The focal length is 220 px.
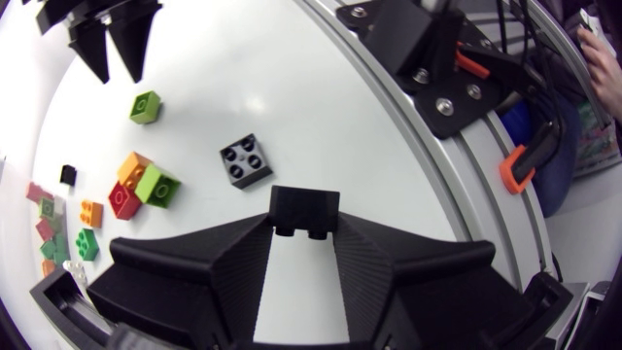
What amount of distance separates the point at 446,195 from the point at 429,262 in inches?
5.27

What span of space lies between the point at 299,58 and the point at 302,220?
180 mm

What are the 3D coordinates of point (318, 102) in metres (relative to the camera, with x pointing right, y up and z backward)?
(0.015, 0.051, -0.196)

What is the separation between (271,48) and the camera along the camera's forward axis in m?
0.228

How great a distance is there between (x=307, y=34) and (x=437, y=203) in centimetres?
22.4

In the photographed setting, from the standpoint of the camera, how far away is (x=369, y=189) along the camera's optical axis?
0.165m

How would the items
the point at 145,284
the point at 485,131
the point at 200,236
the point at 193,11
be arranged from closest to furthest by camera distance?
the point at 145,284
the point at 200,236
the point at 485,131
the point at 193,11

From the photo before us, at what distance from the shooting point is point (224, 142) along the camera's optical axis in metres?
0.193

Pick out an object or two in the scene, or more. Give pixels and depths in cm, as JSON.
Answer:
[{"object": "dark grey four-stud brick", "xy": [246, 159], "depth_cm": 16.4}]

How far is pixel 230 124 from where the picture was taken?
199 millimetres

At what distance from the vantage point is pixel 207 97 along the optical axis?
0.704 ft

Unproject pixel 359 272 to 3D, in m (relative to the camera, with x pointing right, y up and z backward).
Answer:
(0.019, -0.037, -0.064)

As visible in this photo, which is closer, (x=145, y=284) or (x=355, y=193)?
(x=145, y=284)

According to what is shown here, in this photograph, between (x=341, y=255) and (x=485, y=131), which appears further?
(x=485, y=131)

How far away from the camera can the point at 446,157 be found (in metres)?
0.127

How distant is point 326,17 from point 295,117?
119mm

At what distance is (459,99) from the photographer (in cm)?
13.2

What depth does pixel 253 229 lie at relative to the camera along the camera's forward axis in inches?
2.91
